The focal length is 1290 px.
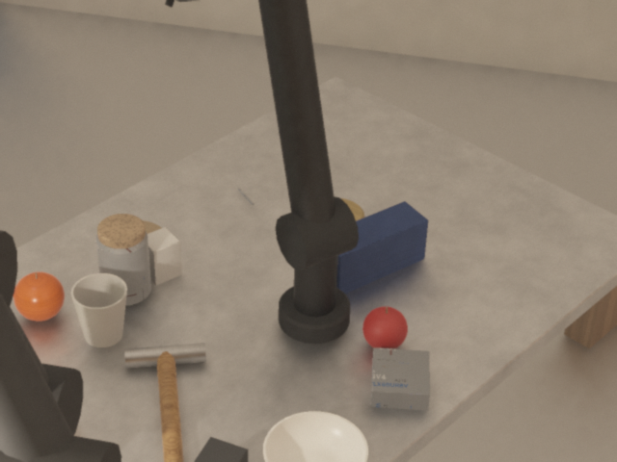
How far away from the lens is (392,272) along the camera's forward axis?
1.945 meters

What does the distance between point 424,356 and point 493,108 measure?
90.30 inches

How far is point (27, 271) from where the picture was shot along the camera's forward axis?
192.9 centimetres

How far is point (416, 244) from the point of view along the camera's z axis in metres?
1.943

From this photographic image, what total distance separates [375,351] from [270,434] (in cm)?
21.4

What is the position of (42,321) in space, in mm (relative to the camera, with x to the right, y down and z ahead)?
(-380, 130, 1842)

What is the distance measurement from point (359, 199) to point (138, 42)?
2.291m

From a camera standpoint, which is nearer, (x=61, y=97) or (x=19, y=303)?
(x=19, y=303)

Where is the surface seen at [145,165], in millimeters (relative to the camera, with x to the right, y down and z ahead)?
(-466, -188, 3665)

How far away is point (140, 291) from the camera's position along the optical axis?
1861 millimetres

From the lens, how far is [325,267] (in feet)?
5.769

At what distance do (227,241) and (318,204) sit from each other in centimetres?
32.7

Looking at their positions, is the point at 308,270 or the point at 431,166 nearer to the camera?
the point at 308,270

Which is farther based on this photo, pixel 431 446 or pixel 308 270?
pixel 431 446

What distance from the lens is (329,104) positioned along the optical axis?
232.1 centimetres

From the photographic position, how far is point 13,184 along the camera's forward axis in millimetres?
3578

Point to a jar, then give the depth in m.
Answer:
(125,253), 1.807 m

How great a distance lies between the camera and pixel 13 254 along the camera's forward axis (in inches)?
49.17

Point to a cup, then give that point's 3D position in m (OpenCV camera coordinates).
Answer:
(100, 308), at (-0.282, 0.105, 1.744)
